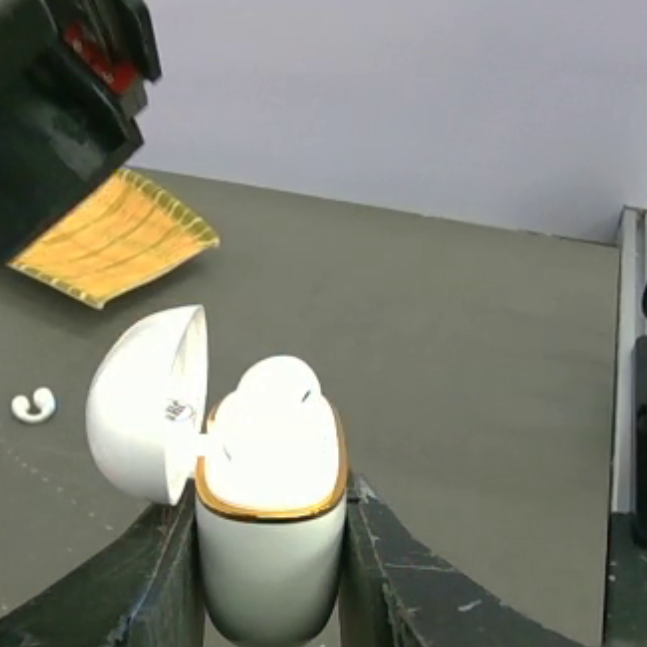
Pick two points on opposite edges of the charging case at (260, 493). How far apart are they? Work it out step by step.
Real size ~ 5.3 cm
Edge pixels: (137, 326), (335, 595)
Size in pixels = sqrt((335 - 137)**2 + (595 - 326)**2) = 334 px
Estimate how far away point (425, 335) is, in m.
0.587
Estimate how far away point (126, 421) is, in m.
0.110
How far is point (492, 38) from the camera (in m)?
0.673
